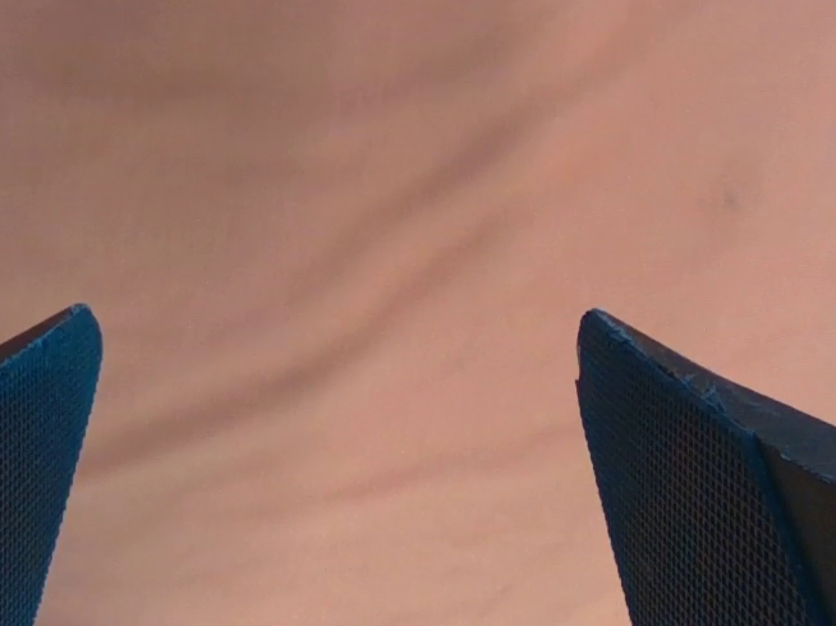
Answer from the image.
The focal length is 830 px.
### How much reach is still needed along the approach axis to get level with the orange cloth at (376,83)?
8.5 centimeters

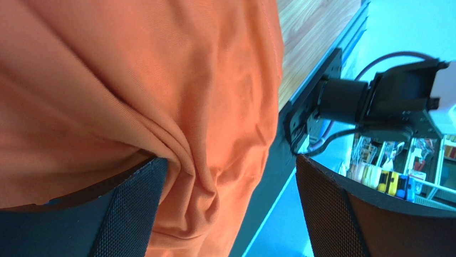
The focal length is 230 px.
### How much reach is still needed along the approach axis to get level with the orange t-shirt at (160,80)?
2.9 centimeters

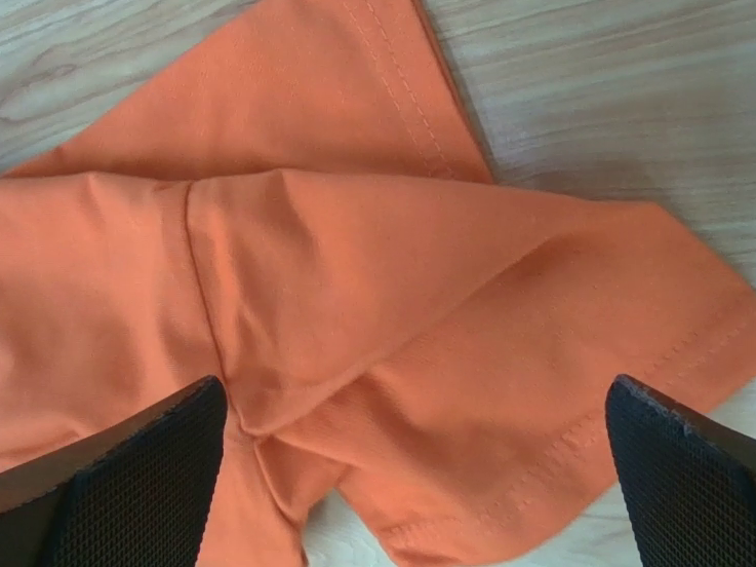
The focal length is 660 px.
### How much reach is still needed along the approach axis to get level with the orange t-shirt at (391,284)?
4.4 centimeters

